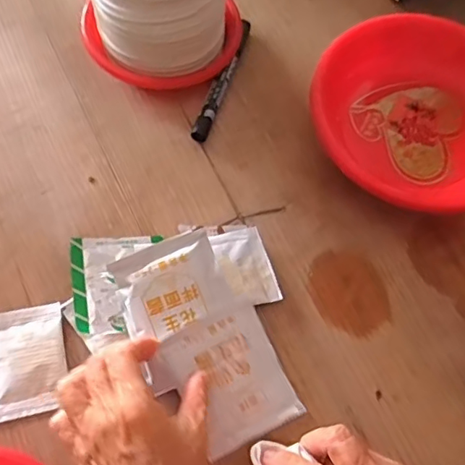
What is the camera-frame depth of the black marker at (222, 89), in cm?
49.8
